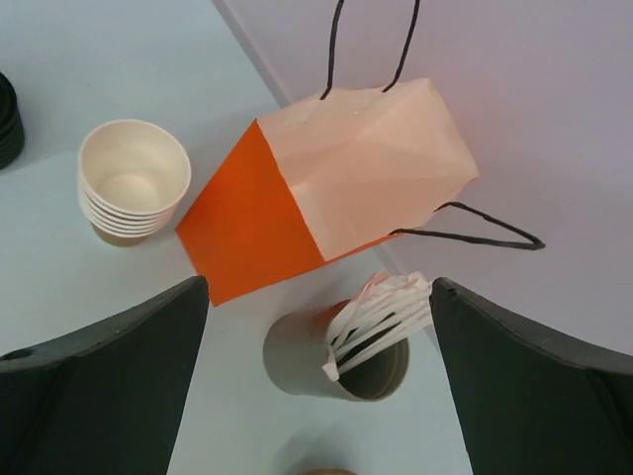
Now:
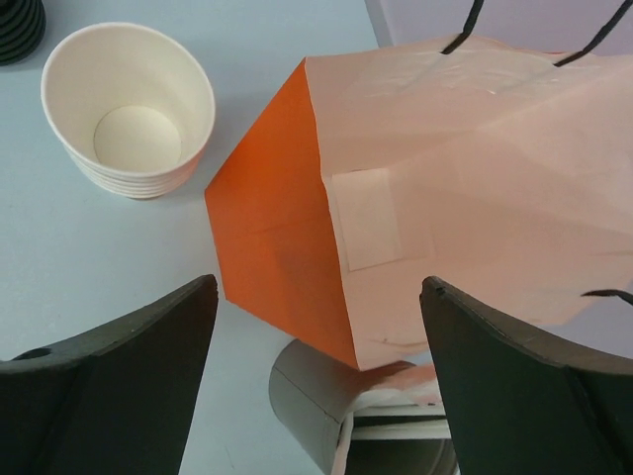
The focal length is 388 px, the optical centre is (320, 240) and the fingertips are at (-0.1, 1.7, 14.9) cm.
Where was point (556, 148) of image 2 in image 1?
[404, 138]
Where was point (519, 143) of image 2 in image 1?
[384, 141]
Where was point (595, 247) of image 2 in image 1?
[443, 189]
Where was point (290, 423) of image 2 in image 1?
[290, 381]
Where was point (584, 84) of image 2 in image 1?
[404, 98]
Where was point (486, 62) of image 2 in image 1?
[345, 98]
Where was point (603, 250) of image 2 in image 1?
[447, 189]
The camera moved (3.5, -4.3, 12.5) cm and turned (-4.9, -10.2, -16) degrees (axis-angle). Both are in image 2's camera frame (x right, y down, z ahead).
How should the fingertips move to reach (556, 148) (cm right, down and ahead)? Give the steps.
Match in image 1: (404, 138)
Lens distortion: small
Corrected for the turn = (404, 138) rotated by (4.9, 10.2, 16) degrees = (515, 134)
Disparity in x = 515 - 556 = -41 px
Pixels from centre = 515 - 320 = 195 px
Depth = (focal length × move right - pixels from centre × move ahead) / disparity = (388 × 3.5 - 195 × 12.5) / (-41) = (1358 - 2437.5) / (-41) = -1079.5 / (-41) = 26.3 cm
Right of the camera ≈ 16.2 cm
Down from the camera ≈ -6.3 cm
From the fingertips = (right, down, depth) - fingertips = (16.2, -6.3, 26.3) - (-0.1, 1.7, 14.9) = (16.3, -8.0, 11.4) cm
Between the fingers? no
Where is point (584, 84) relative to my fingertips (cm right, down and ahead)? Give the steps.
Match in image 1: (404, 98)
Lens distortion: small
Corrected for the turn = (404, 98) rotated by (4.9, 10.2, 16) degrees = (529, 91)
Disparity in x = 529 - 584 = -55 px
Pixels from centre = 529 - 320 = 209 px
Depth = (focal length × move right - pixels from centre × move ahead) / disparity = (388 × 3.5 - 209 × 12.5) / (-55) = (1358 - 2612.5) / (-55) = -1254.5 / (-55) = 22.8 cm
Right of the camera ≈ 15.7 cm
Down from the camera ≈ -9.2 cm
From the fingertips = (right, down, depth) - fingertips = (15.7, -9.2, 22.8) - (-0.1, 1.7, 14.9) = (15.8, -10.9, 7.9) cm
Between the fingers? no
